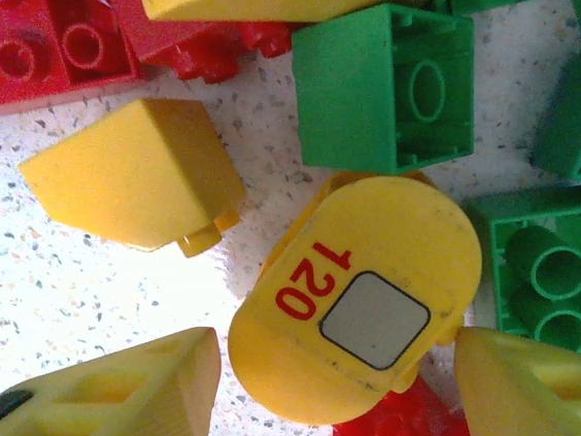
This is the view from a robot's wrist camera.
- As the gripper's camera sees it, which way, up or down, to aim at the long green plastic brick at pixel [383, 72]?
- Up.
